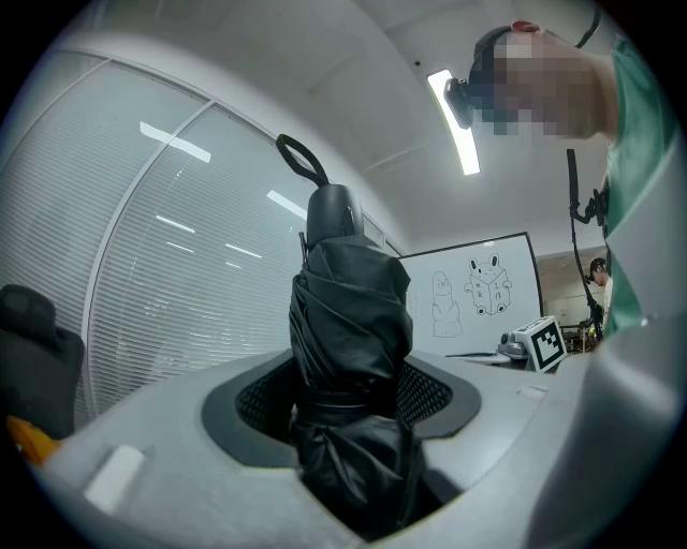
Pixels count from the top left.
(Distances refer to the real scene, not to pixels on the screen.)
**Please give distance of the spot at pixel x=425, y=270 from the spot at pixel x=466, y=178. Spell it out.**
two hundred eleven centimetres

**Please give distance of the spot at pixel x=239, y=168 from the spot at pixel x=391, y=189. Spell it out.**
two hundred thirty-six centimetres

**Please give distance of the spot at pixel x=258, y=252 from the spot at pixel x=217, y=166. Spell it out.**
fifty-seven centimetres

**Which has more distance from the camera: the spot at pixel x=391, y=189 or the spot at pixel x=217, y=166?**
the spot at pixel x=391, y=189

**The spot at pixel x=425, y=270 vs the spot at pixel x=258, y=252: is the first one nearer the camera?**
no

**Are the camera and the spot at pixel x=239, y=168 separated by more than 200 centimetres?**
no

